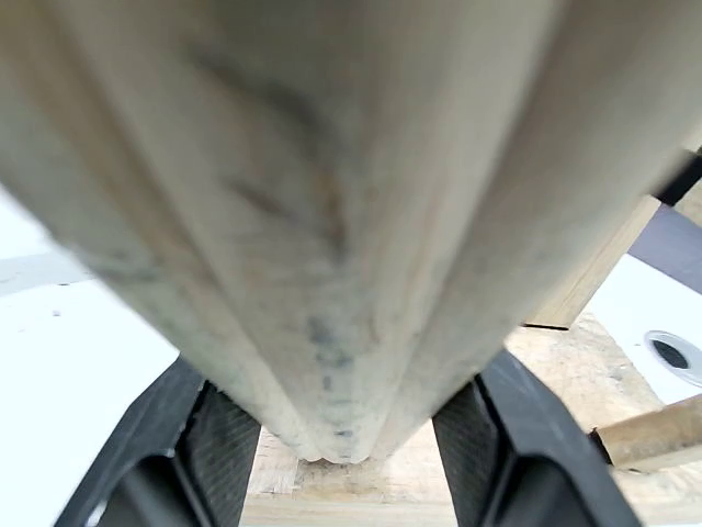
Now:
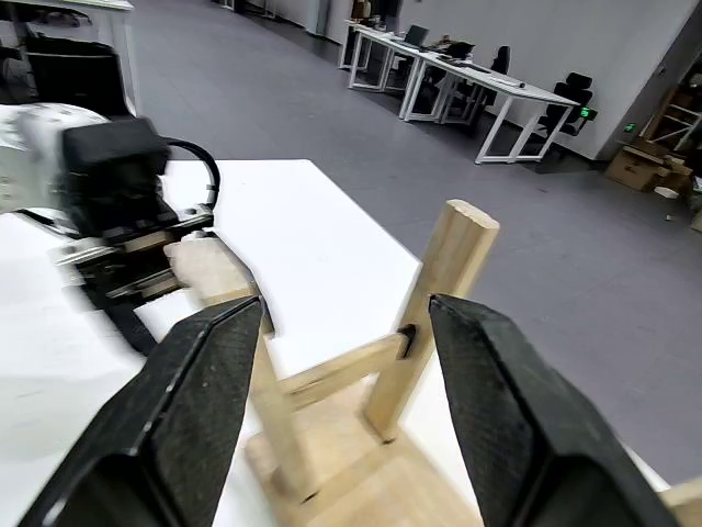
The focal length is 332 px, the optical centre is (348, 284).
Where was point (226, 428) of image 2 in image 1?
on the gripper
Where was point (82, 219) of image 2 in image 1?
moved
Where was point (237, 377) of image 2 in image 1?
on the gripper
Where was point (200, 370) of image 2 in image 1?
on the gripper
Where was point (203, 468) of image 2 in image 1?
on the gripper
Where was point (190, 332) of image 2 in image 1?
on the gripper
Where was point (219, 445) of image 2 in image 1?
on the gripper
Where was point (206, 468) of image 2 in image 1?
on the gripper
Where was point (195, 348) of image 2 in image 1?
on the gripper
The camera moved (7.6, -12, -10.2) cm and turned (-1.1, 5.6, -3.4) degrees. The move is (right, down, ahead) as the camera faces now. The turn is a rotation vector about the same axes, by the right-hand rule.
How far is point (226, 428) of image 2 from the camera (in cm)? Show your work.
Same point in image 1: it moves with the camera, so can't triangulate
Depth by eye ≈ 7.7 cm
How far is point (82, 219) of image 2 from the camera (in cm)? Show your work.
Same point in image 1: it moved, so can't triangulate
Depth by eye ≈ 19.1 cm
